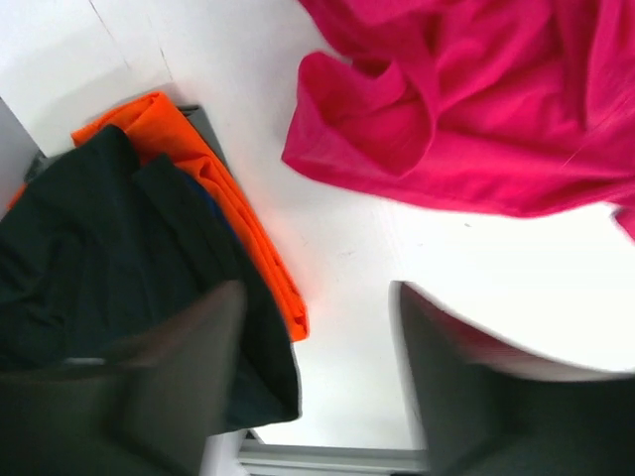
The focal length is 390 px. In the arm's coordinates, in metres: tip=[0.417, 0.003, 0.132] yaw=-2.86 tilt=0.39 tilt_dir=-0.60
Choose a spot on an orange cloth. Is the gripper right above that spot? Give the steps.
Orange cloth: pixel (153, 123)
Going straight down, the gripper lands at: (361, 178)
Offset right in the image ≈ -0.125 m
Offset up in the image ≈ 0.029 m
Image right, in the arm's axes = (cos(yaw), sin(yaw)) = (cos(-2.86), sin(-2.86)) = (-0.961, -0.278)
Image up, in the arm's axes = (-sin(yaw), cos(yaw)) = (0.278, -0.961)
Move = offset right × image right + offset up × image up = -0.125 × (-0.961, -0.278) + 0.029 × (0.278, -0.961) = (0.128, 0.007) m
Target = tip + move = (0.417, 0.003) + (0.128, 0.007) = (0.545, 0.010) m
Length of the move = √(0.128² + 0.007²) = 0.128 m
Lined up (within 0.02 m)? 0.128 ≥ 0.02, so no
